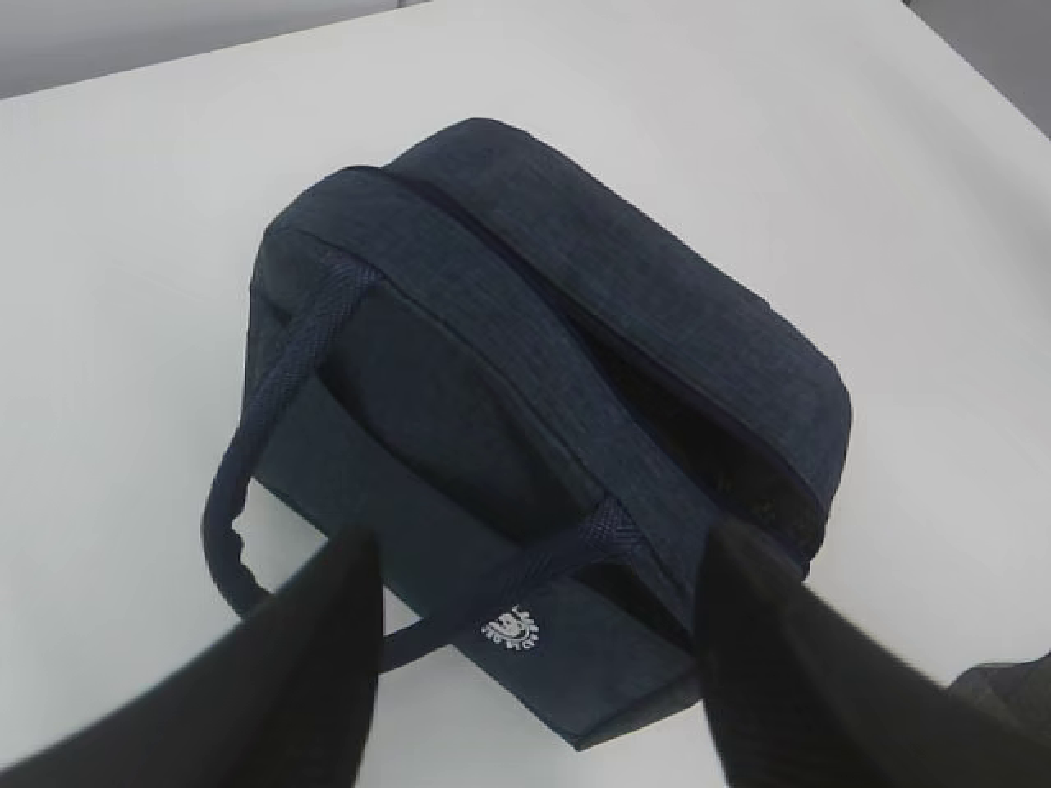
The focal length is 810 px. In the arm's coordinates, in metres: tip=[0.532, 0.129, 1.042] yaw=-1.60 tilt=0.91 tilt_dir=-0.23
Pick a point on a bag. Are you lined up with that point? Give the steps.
Bag: pixel (501, 378)
Where the gripper would land if lowered straight down: (373, 744)
Gap right in the picture ≈ 0.012 m
Gap up in the picture ≈ 0.084 m
Picture right, in the arm's axes = (cos(yaw), sin(yaw)) = (cos(-1.60), sin(-1.60)) = (-0.029, -1.000)
Picture up, in the arm's axes = (-sin(yaw), cos(yaw)) = (1.000, -0.029)
Move = gap right × picture right + gap up × picture up = 0.012 × (-0.029, -1.000) + 0.084 × (1.000, -0.029) = (0.084, -0.014) m
Target = tip + move = (0.532, 0.129) + (0.084, -0.014) = (0.616, 0.115) m
Length of the move = √(0.084² + (-0.014)²) = 0.085 m
Lined up (within 0.02 m)? 0.085 ≥ 0.02, so no
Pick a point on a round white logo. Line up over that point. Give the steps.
Round white logo: pixel (516, 631)
Where the gripper would land if lowered straight down: (373, 744)
Gap right in the picture ≈ 0.048 m
Gap up in the picture ≈ 0.037 m
Picture right, in the arm's axes = (cos(yaw), sin(yaw)) = (cos(-1.60), sin(-1.60)) = (-0.029, -1.000)
Picture up, in the arm's axes = (-sin(yaw), cos(yaw)) = (1.000, -0.029)
Move = gap right × picture right + gap up × picture up = 0.048 × (-0.029, -1.000) + 0.037 × (1.000, -0.029) = (0.036, -0.049) m
Target = tip + move = (0.532, 0.129) + (0.036, -0.049) = (0.568, 0.080) m
Length of the move = √(0.036² + (-0.049)²) = 0.061 m
Lined up already (within 0.02 m)? 0.061 ≥ 0.02, so no
